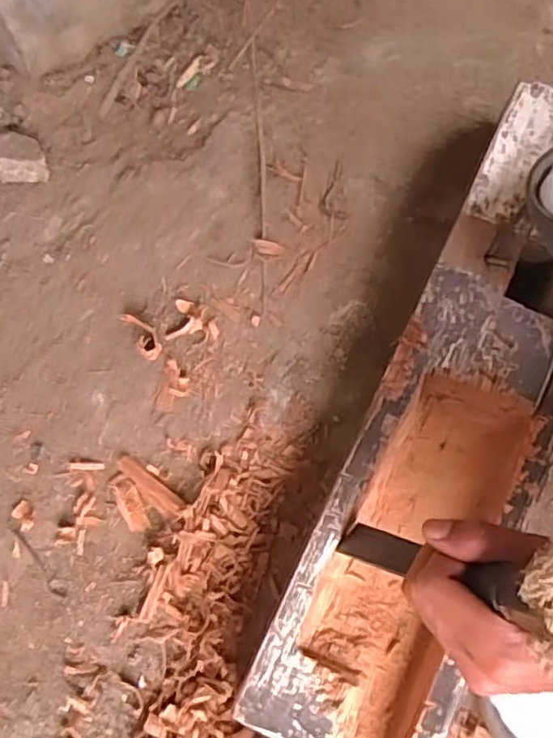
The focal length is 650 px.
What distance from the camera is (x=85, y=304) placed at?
0.557 m

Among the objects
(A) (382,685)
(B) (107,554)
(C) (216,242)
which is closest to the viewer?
(A) (382,685)

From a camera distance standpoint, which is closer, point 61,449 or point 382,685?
point 382,685

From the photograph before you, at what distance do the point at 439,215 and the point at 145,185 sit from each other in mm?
265

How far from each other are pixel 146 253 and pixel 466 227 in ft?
0.885

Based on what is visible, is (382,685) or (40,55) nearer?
(382,685)

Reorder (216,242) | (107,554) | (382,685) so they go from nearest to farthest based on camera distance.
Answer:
(382,685) < (107,554) < (216,242)

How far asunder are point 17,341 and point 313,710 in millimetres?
371

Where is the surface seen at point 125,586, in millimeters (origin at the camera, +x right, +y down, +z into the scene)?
(-116, 168, 501)

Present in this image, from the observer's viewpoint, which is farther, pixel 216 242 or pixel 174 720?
pixel 216 242

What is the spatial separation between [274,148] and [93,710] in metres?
0.484

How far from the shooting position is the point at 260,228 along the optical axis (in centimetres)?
56.9

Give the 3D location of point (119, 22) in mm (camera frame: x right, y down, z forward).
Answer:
(-152, -336, 633)

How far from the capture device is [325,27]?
62.8 cm

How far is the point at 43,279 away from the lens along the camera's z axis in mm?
566

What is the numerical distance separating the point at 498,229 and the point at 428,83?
19.2 centimetres

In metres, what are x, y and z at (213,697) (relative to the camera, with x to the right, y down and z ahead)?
(-0.046, 0.238, 0.469)

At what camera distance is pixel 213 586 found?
500 mm

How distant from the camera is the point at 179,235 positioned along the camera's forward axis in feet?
1.863

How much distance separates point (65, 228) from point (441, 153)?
345 millimetres

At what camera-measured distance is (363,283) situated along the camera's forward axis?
1.838 ft

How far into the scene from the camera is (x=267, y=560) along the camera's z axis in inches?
19.91

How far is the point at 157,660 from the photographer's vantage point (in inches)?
19.21
